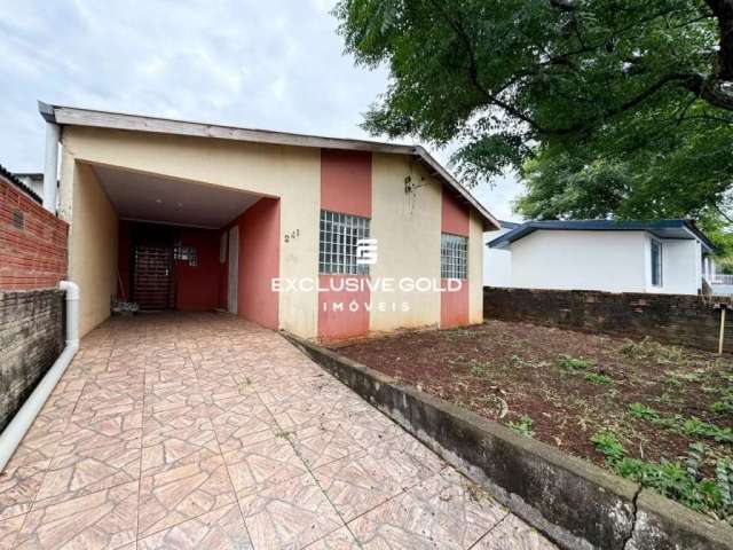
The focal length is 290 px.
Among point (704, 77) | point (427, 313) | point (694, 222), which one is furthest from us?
point (694, 222)

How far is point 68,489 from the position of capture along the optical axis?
1.80 meters

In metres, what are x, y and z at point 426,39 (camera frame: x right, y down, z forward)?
(0.85, -3.33, 4.05)

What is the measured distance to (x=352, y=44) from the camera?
218 inches

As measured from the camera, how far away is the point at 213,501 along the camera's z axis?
1.79 metres

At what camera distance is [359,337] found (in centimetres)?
670

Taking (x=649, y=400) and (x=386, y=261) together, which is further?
(x=386, y=261)

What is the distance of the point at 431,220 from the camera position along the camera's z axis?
8.09 metres

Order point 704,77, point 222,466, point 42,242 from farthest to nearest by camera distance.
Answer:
point 704,77 > point 42,242 > point 222,466

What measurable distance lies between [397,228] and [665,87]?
5.09m

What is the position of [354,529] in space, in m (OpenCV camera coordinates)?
(-0.07, 1.49, 1.67)

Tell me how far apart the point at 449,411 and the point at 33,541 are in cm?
258

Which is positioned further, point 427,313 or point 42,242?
point 427,313

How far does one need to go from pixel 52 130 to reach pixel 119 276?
5835mm

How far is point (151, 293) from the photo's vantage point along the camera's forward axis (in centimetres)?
913

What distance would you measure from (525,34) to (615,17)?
4.33ft

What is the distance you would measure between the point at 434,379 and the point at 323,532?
2.66 meters

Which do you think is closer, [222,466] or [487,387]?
[222,466]

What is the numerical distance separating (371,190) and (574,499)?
6232 millimetres

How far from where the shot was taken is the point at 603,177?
1378cm

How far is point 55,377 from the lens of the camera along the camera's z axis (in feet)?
10.1

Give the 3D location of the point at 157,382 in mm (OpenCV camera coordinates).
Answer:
(-2460, 1260, 3367)

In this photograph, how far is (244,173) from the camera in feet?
16.9
